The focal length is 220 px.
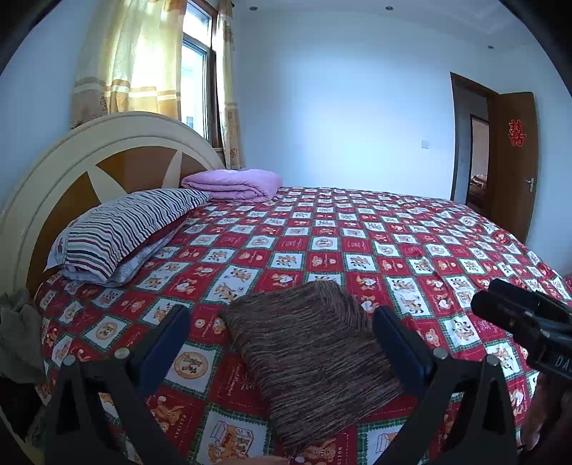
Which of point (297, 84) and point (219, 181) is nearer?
point (219, 181)

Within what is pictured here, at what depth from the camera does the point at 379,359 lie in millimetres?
238

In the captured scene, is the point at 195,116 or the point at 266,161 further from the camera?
the point at 266,161

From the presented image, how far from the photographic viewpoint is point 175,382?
0.23m

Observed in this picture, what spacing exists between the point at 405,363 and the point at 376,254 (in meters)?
0.54

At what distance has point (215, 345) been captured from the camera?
0.967 ft

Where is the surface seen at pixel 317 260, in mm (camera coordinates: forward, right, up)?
(545, 97, -43)

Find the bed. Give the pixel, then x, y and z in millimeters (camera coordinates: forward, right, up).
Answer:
[375,243], at (619, 292, 1)

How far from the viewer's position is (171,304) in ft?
1.22

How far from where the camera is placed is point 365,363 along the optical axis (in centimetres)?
23.5

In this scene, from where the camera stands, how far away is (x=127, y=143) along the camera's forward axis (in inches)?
28.44

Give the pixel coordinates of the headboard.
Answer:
(47, 186)

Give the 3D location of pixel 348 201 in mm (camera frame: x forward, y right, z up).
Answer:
(1088, 361, 219)

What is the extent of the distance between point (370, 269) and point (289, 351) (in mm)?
324

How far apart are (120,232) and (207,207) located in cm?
63.5

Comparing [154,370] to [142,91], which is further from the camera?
[142,91]

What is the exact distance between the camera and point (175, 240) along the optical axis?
675mm

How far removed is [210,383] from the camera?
233 mm

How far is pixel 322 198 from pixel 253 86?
1671 mm
